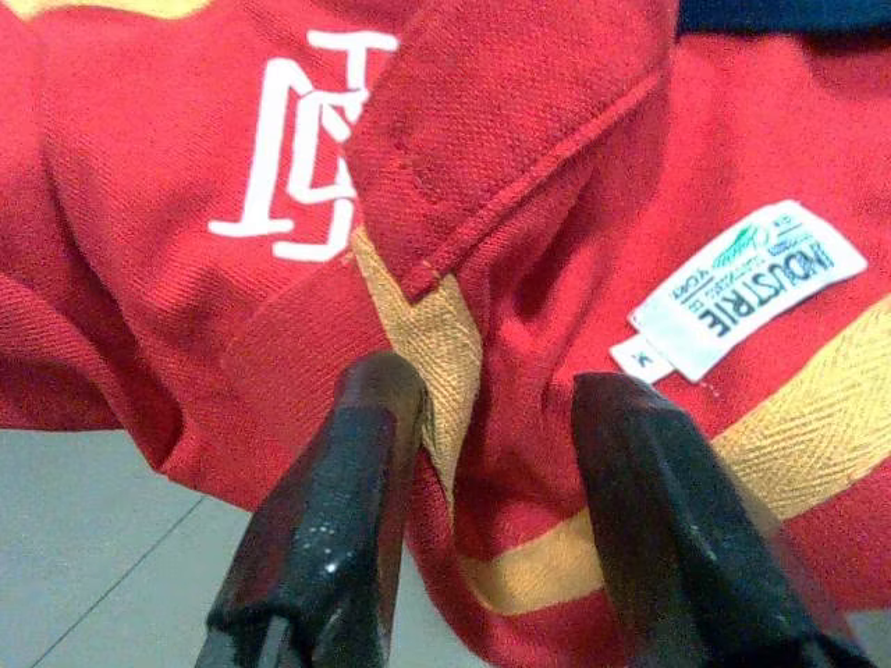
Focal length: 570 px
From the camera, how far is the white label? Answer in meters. 0.106 m
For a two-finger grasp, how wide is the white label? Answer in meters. 0.019 m
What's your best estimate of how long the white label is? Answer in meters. 0.040 m
